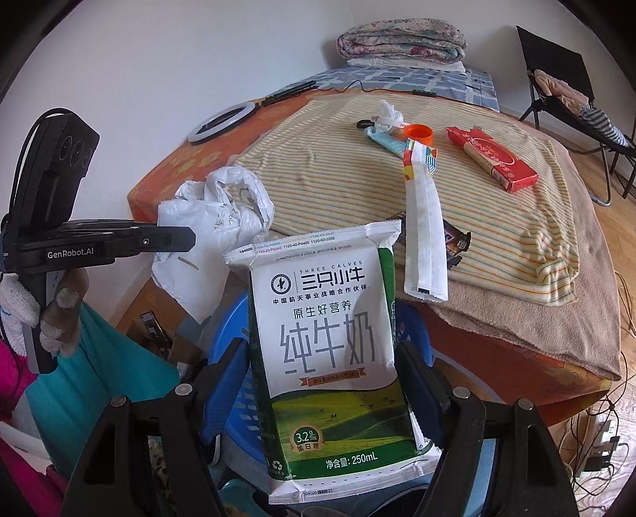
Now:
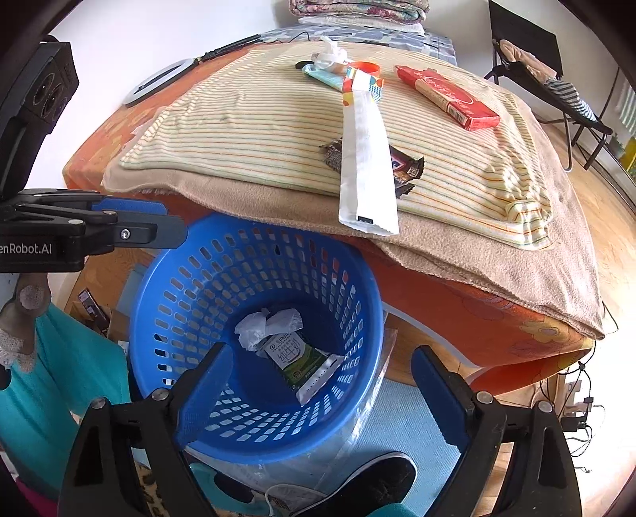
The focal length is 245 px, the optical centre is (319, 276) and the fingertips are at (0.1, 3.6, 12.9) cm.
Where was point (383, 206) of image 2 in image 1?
[437, 279]
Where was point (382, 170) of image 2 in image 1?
[437, 247]
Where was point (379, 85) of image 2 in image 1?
[434, 156]
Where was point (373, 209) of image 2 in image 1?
[430, 282]
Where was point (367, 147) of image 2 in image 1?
[426, 225]
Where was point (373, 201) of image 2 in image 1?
[430, 276]
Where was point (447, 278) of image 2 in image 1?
[483, 334]
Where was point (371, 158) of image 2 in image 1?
[429, 236]
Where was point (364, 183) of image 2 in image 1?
[424, 260]
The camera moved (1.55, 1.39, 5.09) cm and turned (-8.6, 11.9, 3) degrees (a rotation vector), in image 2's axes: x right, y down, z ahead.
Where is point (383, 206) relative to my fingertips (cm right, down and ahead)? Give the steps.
Same point in image 1: (437, 279)
Lens distortion: too large to triangulate
Depth by eye ≈ 14.8 cm
Right of the camera ≈ 4.1 cm
Down from the camera ≈ -4.4 cm
Offset = (right, down, depth) - fingertips = (4.1, -4.4, 14.8) - (0.1, 3.6, 12.9) = (4.0, -8.0, 1.9) cm
If I closed now, would that point be between the fingertips? no
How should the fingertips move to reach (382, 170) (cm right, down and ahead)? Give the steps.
Same point in image 1: (437, 247)
Lens distortion: too large to triangulate
Depth by eye ≈ 15.6 cm
Right of the camera ≈ 4.4 cm
Down from the camera ≈ -7.4 cm
Offset = (right, down, depth) - fingertips = (4.4, -7.4, 15.6) - (0.1, 3.6, 12.9) = (4.3, -11.0, 2.7) cm
If I closed now, would that point be between the fingertips? no
